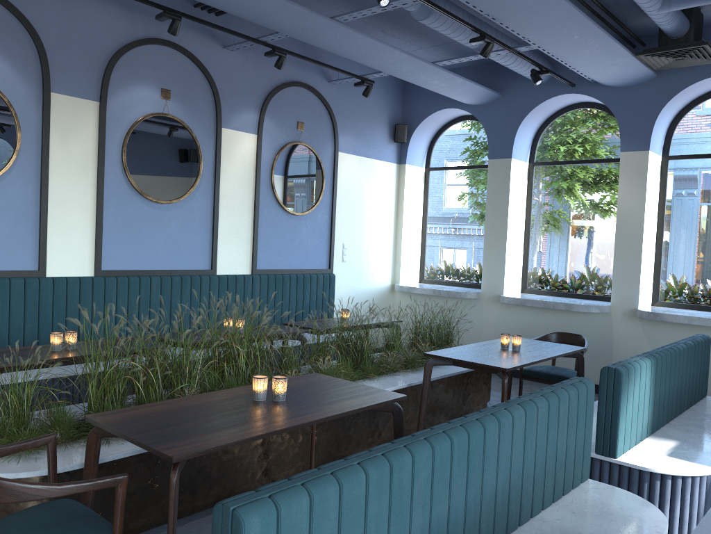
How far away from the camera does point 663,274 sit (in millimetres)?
6907

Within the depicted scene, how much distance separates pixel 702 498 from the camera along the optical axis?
3291mm

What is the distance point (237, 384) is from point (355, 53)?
352 centimetres

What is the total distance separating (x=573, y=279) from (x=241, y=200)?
411cm

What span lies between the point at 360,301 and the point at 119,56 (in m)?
4.21

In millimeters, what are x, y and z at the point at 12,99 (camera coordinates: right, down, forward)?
(-2714, -1328, 4878)

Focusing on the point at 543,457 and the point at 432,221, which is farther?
the point at 432,221

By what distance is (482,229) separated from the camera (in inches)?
331

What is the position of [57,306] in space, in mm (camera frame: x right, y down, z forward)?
(-2502, 335, 5166)

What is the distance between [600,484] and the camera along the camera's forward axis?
299cm

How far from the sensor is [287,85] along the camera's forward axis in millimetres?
6997

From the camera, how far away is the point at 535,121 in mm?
7670

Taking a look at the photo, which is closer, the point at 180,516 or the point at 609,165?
the point at 180,516

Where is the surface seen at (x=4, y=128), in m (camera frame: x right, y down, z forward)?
(-2.76, -1.08, 4.84)

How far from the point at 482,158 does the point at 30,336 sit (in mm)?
5901

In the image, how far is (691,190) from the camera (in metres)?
6.72

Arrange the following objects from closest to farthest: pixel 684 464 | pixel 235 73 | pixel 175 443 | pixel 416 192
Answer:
1. pixel 175 443
2. pixel 684 464
3. pixel 235 73
4. pixel 416 192

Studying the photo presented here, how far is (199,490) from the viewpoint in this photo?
3.46 metres

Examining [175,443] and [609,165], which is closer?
[175,443]

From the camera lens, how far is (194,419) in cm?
272

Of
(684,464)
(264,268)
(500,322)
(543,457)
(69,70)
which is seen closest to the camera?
(543,457)

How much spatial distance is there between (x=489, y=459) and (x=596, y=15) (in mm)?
4985

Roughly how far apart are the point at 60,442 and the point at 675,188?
6503 millimetres
